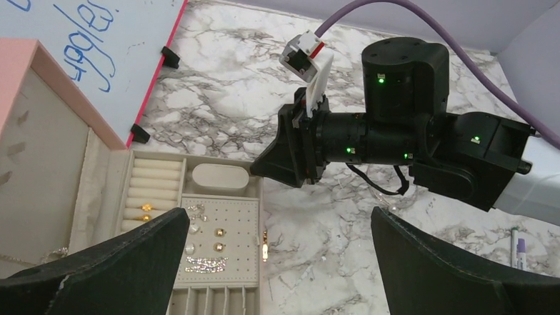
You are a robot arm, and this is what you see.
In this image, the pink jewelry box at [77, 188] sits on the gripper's left.
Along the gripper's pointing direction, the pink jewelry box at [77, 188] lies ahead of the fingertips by 11 cm.
